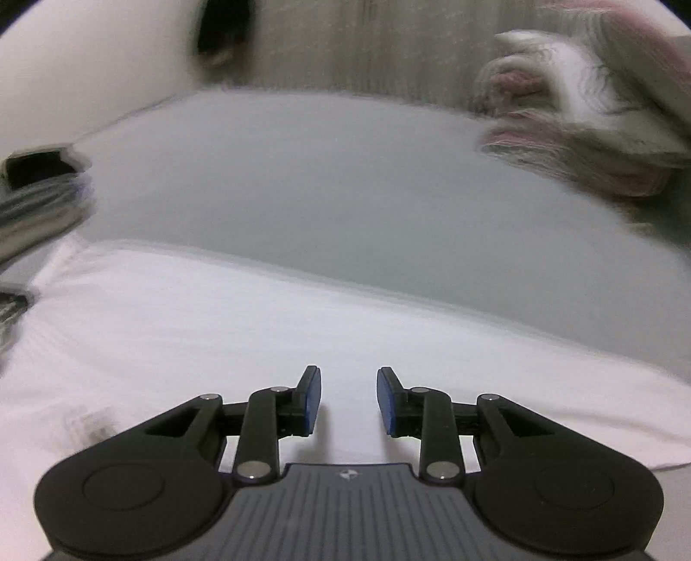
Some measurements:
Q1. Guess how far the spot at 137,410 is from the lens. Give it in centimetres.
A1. 15.1 cm, roughly.

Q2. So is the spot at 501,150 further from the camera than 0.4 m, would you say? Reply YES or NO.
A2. YES

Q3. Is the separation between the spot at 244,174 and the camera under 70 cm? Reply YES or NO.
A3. YES

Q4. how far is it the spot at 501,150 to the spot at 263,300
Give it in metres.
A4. ~0.663 m

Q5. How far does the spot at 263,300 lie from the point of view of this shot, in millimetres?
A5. Close to 233 mm.

